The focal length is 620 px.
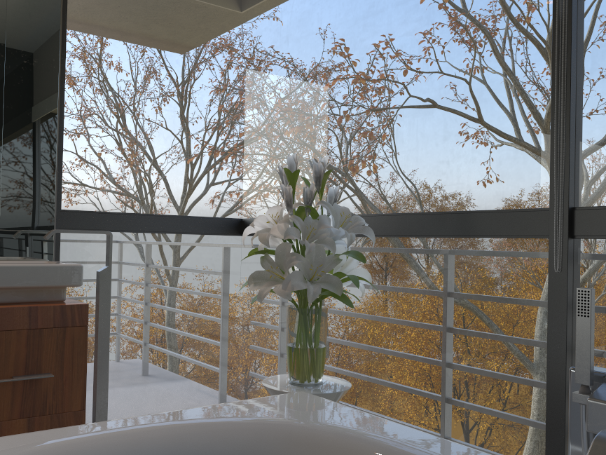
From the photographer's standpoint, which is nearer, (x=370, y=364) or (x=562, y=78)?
(x=562, y=78)

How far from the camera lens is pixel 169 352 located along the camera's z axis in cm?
849

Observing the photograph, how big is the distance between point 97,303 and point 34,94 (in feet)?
3.10

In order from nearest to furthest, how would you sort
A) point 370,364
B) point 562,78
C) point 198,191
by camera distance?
point 562,78 < point 198,191 < point 370,364

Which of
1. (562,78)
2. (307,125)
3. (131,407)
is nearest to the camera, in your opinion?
(562,78)

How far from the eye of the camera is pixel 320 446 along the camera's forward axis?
1.48m

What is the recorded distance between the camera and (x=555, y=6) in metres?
1.92

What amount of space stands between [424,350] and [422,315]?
2.63 metres

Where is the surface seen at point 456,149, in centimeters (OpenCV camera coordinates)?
(103, -52, 424)

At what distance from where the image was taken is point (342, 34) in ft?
16.8

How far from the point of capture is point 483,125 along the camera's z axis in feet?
41.0

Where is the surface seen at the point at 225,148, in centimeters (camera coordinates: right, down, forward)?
(-77, -78, 616)

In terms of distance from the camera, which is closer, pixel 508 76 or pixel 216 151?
pixel 508 76

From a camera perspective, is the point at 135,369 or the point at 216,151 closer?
the point at 135,369

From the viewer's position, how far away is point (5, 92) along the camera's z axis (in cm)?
258

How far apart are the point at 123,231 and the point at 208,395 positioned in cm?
579

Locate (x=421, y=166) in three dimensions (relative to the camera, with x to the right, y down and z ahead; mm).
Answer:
(831, -428, 4402)

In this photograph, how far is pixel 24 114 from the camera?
2.63m

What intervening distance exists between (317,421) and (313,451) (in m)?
0.10

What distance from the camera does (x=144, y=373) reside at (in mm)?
8502

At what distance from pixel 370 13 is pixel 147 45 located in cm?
497

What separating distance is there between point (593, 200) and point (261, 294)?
13.4 m

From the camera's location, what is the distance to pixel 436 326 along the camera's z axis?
5.83 meters
